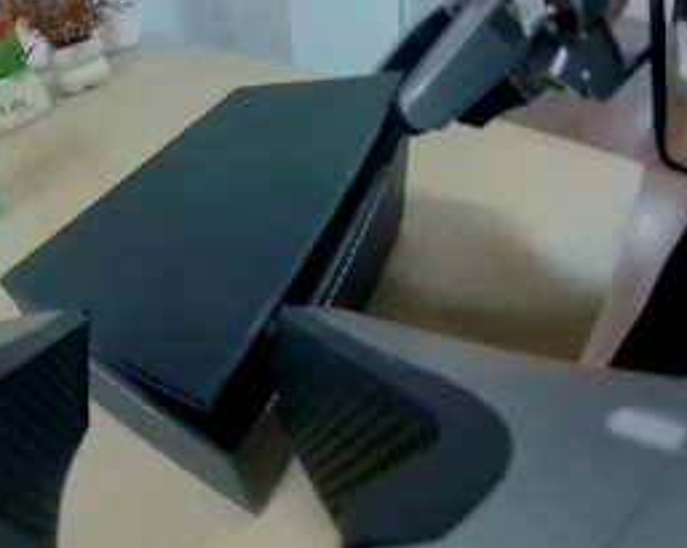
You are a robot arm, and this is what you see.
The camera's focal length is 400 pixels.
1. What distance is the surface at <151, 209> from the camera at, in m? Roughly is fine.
I'd estimate 0.13 meters.
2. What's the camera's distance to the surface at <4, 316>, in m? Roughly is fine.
The camera is 0.23 meters from the surface at <4, 316>.
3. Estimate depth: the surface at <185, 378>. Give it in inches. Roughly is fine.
Approximately 4 inches.
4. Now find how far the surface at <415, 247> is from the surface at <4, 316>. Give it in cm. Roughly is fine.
approx 29 centimeters
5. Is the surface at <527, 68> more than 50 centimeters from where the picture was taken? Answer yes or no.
no
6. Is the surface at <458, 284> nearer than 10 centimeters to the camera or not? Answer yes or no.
no
